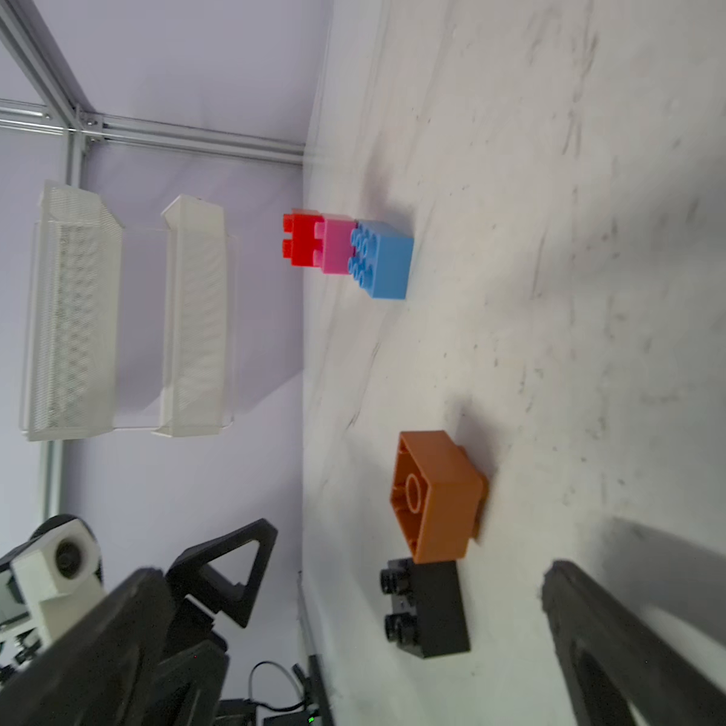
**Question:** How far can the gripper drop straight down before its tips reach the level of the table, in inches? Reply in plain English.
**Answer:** The tool tip's height over the table is 2.2 inches.

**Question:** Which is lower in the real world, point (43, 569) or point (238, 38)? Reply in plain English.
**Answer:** Of point (43, 569) and point (238, 38), point (238, 38) is lower.

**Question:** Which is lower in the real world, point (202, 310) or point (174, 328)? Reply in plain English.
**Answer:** Of point (202, 310) and point (174, 328), point (202, 310) is lower.

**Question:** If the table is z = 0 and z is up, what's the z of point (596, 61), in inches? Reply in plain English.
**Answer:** Measured up from the table, point (596, 61) is at 0.0 inches.

